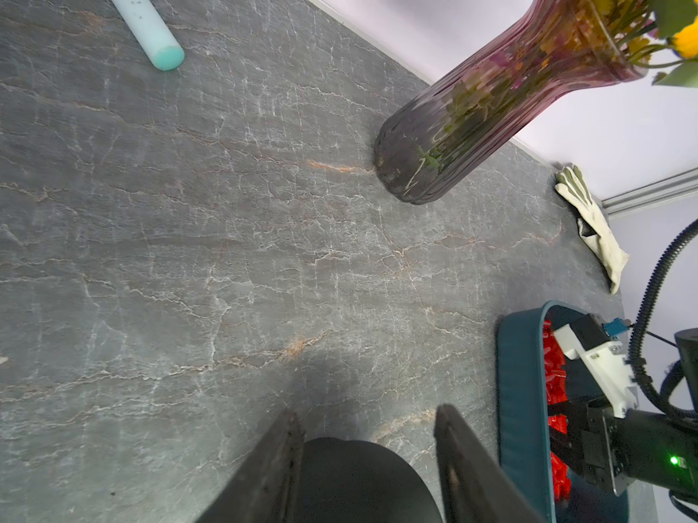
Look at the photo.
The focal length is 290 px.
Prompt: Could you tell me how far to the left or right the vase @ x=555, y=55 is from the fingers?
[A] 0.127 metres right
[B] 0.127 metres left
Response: A

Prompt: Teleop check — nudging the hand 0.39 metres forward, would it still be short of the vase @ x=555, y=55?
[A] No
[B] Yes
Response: A

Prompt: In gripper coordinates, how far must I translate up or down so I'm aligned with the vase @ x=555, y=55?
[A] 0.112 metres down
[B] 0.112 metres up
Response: B

